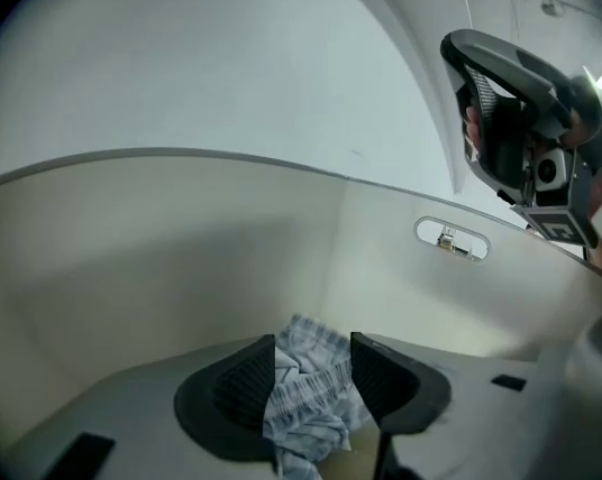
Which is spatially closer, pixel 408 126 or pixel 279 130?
pixel 279 130

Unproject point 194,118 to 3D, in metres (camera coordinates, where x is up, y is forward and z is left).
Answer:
(0.097, 0.108, 0.084)

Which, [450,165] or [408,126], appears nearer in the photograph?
[408,126]

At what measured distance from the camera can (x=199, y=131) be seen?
0.115 m

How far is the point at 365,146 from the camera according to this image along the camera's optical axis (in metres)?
0.262

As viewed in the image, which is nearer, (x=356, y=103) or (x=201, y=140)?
(x=201, y=140)

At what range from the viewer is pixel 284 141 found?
16.9 centimetres

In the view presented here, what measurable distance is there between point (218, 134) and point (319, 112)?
0.406 ft

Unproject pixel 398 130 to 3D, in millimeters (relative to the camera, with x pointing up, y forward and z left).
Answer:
(255, 319, -215)

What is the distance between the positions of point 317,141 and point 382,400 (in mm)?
241

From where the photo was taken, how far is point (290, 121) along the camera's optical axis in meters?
0.163

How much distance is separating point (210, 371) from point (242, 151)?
0.164 meters

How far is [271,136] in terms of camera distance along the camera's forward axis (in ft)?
0.516

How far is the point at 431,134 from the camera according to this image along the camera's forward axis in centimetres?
50.7

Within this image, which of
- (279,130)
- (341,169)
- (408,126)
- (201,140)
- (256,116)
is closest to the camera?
(201,140)

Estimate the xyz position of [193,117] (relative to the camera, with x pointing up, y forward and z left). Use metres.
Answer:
(0.097, 0.107, 0.084)

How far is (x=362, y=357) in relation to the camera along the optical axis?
7.3 centimetres

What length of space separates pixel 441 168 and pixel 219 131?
125.2cm

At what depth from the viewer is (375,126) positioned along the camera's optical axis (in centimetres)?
26.1

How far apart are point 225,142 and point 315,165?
0.113m

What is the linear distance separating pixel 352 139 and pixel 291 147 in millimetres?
117

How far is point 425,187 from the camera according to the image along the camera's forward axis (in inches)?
25.65

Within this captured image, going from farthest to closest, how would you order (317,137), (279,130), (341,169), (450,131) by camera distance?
1. (450,131)
2. (341,169)
3. (317,137)
4. (279,130)
